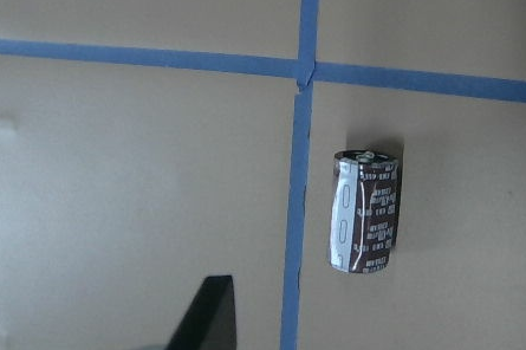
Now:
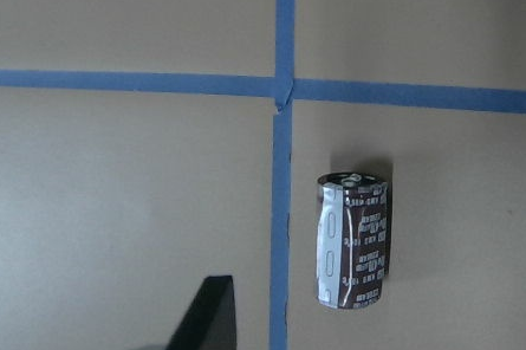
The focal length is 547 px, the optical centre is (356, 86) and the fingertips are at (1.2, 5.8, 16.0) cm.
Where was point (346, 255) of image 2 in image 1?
[358, 224]
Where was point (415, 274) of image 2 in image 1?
[420, 245]
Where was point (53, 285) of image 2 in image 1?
[83, 244]
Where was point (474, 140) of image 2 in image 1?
[481, 125]
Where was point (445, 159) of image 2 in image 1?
[453, 141]
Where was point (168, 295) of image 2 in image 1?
[190, 256]
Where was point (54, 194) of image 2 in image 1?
[87, 160]
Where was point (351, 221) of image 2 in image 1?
[364, 194]
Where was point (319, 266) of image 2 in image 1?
[333, 233]
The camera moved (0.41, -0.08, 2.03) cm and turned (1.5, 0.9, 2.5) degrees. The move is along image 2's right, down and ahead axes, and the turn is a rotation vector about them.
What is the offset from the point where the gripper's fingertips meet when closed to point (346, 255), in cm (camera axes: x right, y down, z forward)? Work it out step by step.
Same point in image 1: (358, 224)
Lens distortion: small
Corrected for the turn = (358, 224) rotated by (-1.5, -0.9, -2.5) degrees = (356, 239)
Disparity in y = 239 - 255 = -16 px
Pixels from centre = 239 - 86 = 153 px
Depth = (focal length * move down - pixels from centre * move ahead) / disparity = (547 * (-0.08) - 153 * 2.03) / (-16) = (-43.76 - 310.59) / (-16) = -354.35 / (-16) = 22.1 cm
Right of the camera = (x - centre x) * depth / focal length = (346 - 356) * 22.1 / 547 = -0.4 cm
Down from the camera = (y - centre y) * depth / focal length = (255 - 86) * 22.1 / 547 = 6.8 cm
From the fingertips = (right, down, depth) - fingertips = (-0.4, 6.8, 22.1) - (1.2, 5.8, 16.0) = (-1.6, 1.0, 6.1) cm
Would closing now pinch that exact spot? no
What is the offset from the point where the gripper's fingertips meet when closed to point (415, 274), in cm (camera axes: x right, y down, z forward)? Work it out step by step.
Same point in image 1: (420, 245)
Lens distortion: small, but the parallax is too slight for a reliable depth
Estimated depth ≈ 24.3 cm
Right of the camera = (x - centre x) * depth / focal length = (415 - 356) * 24.3 / 547 = 2.6 cm
Down from the camera = (y - centre y) * depth / focal length = (274 - 86) * 24.3 / 547 = 8.4 cm
From the fingertips = (right, down, depth) - fingertips = (2.6, 8.4, 24.3) - (1.2, 5.8, 16.0) = (1.4, 2.6, 8.3) cm
Would closing now pinch that exact spot? no
